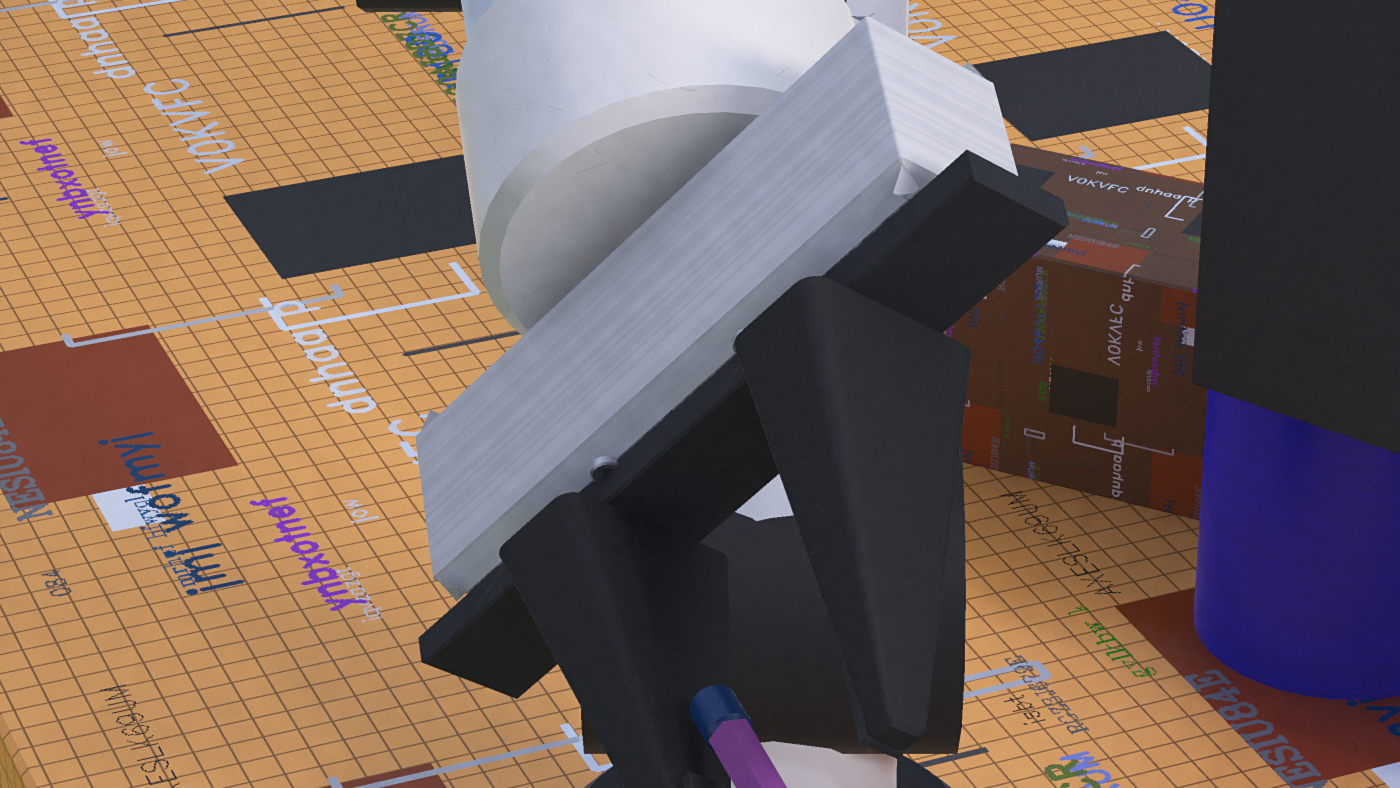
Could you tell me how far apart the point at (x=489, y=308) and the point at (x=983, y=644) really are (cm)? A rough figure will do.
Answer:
25
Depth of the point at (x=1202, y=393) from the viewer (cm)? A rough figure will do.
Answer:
115
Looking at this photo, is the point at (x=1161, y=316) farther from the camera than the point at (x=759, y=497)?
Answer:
yep
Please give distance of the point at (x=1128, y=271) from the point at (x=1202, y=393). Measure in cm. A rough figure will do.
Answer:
4
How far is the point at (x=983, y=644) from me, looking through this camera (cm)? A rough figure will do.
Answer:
111
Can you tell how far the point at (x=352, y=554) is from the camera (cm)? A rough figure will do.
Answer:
116
